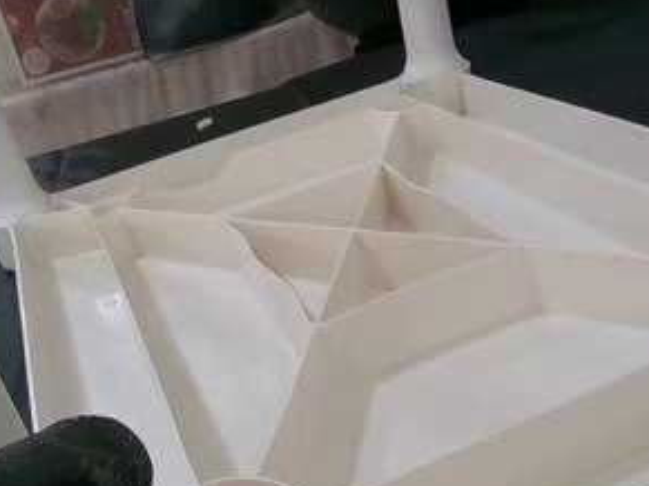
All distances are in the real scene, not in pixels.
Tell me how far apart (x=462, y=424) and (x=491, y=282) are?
90 millimetres

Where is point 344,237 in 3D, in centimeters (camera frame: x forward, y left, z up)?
(46.3, -1.1, 0.2)

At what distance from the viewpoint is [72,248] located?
23.08 inches

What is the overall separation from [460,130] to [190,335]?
0.240 m

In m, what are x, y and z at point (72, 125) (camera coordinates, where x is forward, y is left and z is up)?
(1.239, 0.326, 0.150)

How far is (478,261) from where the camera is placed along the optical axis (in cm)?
39.7

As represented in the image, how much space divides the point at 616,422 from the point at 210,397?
6.87 inches

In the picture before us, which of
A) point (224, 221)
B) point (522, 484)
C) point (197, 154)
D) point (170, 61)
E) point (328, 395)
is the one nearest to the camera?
point (522, 484)

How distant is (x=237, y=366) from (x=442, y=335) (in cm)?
9.2

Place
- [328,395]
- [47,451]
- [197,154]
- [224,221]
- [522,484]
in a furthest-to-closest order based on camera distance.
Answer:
[197,154] → [224,221] → [328,395] → [522,484] → [47,451]

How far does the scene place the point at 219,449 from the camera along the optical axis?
0.346 meters

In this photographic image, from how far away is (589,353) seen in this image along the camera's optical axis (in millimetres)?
345

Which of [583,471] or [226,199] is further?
[226,199]

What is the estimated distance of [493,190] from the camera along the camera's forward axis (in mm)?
516

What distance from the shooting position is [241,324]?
439 mm

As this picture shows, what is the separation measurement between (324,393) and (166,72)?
3.099ft

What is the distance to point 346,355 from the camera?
1.224 ft

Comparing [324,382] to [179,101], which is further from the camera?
[179,101]

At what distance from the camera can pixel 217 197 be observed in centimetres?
61.8

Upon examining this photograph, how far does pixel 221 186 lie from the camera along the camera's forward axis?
62.7cm

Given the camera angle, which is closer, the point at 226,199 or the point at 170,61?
the point at 226,199

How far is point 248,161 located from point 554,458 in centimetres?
39.8

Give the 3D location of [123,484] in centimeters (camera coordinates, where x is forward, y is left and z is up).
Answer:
(9.1, 2.0, -2.4)
